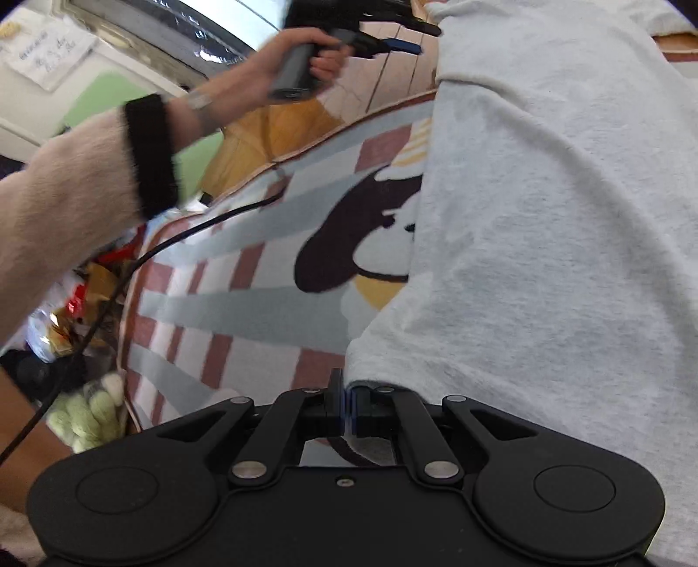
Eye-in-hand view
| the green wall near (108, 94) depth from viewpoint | 0.71 meters |
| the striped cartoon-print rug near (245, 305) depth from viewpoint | 0.42 meters |
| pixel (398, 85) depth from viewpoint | 0.39 meters |
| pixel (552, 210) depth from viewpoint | 0.17 meters |
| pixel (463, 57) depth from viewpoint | 0.30 meters |
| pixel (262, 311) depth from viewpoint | 0.38 meters |
